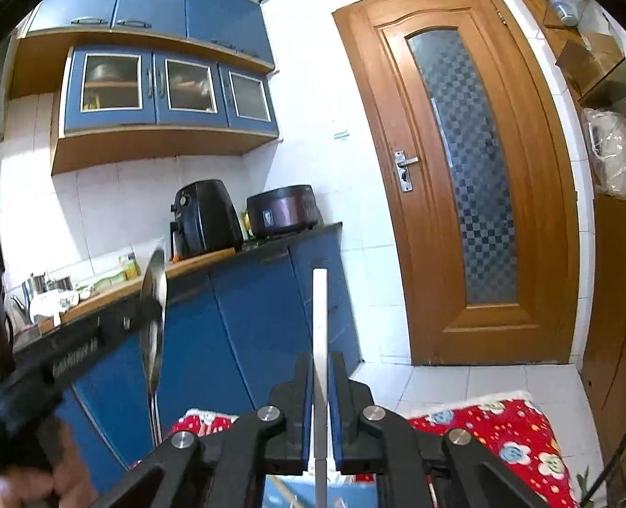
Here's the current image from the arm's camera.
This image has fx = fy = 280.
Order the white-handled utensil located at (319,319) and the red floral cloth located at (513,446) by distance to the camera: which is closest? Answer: The white-handled utensil is closest.
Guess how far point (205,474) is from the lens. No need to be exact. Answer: About 6 centimeters from the camera.
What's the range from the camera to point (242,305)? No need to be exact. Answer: About 84 centimeters.
